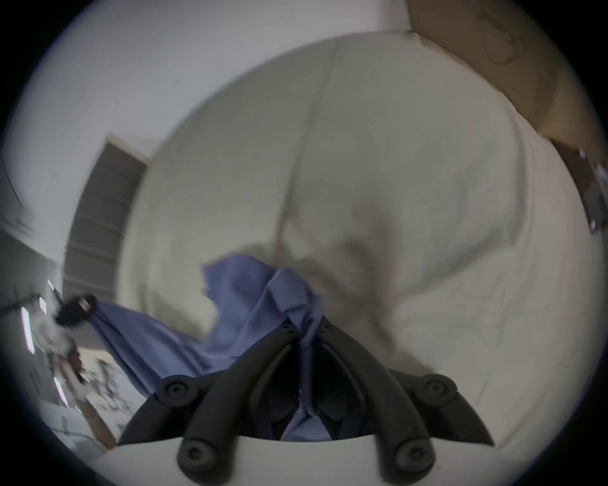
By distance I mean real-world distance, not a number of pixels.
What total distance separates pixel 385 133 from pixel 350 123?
2.05 inches

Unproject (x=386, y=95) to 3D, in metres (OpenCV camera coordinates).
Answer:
(0.124, -0.222, 0.191)

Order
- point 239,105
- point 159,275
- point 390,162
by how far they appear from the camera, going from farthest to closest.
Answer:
1. point 239,105
2. point 159,275
3. point 390,162

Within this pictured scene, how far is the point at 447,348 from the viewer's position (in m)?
0.10

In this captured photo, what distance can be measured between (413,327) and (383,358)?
0.04 m

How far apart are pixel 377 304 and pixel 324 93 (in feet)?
1.10

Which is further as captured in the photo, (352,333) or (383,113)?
(383,113)

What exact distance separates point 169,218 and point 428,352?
21.67 inches

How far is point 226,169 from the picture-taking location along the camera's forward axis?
0.976 feet

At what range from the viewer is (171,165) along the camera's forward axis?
0.53m

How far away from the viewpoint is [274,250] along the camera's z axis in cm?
20.1

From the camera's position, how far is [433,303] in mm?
120

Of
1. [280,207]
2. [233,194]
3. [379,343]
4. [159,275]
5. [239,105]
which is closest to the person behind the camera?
[379,343]

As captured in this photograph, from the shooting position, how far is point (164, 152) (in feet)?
2.47

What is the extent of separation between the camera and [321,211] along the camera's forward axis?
18.7 cm

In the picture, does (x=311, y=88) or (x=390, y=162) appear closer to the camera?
(x=390, y=162)

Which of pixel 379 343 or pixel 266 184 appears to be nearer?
pixel 379 343

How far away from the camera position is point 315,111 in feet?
0.78

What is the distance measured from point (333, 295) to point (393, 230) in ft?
0.27

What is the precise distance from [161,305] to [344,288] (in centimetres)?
40.3

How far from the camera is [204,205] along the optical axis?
0.30 m

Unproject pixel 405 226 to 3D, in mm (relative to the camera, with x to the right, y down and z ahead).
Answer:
(92, -15, 146)

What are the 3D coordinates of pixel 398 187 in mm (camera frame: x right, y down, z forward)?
(93, -56, 157)
